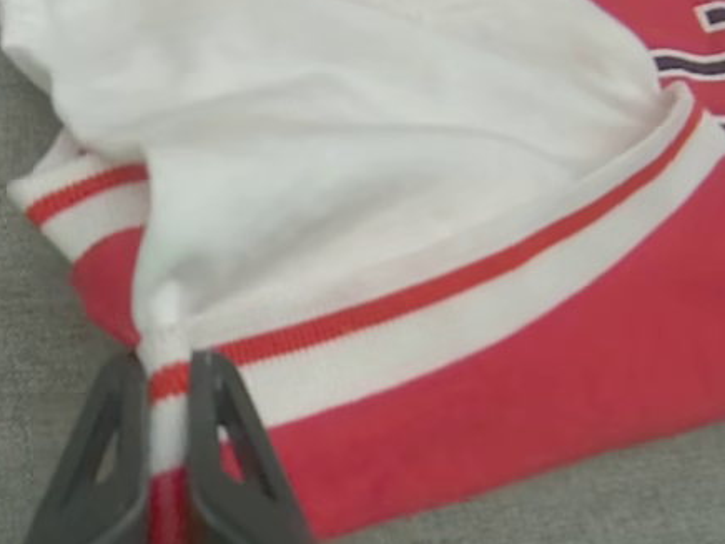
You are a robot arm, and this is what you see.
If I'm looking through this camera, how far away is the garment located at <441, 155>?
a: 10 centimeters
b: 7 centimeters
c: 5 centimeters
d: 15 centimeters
d
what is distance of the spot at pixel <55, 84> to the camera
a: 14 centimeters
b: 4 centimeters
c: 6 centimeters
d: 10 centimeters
a
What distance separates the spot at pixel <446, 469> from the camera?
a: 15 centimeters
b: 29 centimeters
a
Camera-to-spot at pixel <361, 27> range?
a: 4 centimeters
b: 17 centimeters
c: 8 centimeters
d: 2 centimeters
b
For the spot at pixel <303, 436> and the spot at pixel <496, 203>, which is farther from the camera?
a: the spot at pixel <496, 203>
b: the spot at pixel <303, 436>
a
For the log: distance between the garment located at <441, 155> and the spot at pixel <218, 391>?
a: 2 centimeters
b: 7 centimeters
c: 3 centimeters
b
